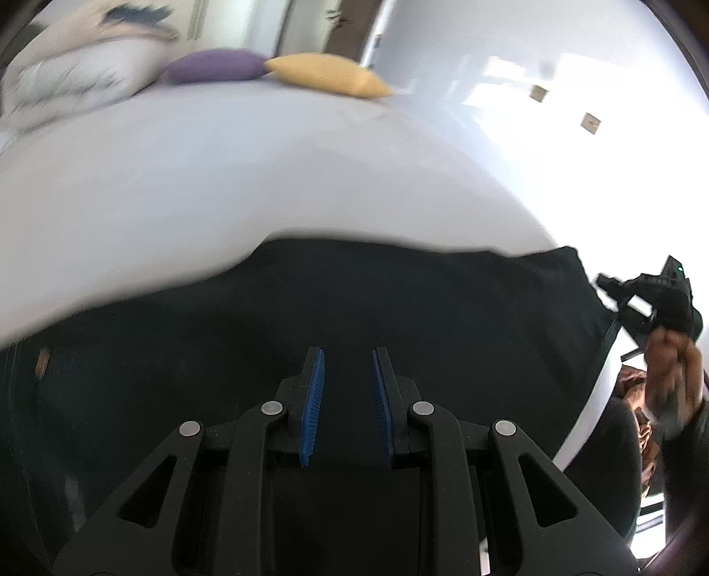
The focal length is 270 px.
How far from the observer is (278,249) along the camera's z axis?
235 mm

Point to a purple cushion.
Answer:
(212, 66)

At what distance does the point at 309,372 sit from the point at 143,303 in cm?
17.0

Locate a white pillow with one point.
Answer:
(80, 70)

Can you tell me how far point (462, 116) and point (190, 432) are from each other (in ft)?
6.132

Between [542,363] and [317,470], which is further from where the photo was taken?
[542,363]

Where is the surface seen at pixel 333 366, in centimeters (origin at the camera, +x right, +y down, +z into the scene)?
(-1.0, 4.7, 17.7)

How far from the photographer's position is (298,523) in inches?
4.32

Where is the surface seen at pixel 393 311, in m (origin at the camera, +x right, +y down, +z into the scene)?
(0.036, 0.014, 0.223)

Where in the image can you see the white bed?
(221, 177)

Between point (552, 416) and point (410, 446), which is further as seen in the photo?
point (552, 416)

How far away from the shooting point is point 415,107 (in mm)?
1684

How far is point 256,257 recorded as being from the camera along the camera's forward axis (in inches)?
8.89

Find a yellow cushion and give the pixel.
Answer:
[332, 75]

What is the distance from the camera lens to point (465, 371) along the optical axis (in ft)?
0.671

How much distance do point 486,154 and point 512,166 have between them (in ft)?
0.621

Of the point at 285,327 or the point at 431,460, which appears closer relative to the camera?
the point at 431,460

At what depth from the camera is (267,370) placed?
16.3cm

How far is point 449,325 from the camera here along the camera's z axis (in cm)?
23.1

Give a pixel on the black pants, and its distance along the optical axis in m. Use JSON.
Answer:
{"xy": [310, 310], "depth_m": 0.202}

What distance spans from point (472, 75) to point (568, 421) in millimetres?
1864

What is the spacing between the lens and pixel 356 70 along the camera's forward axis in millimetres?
752
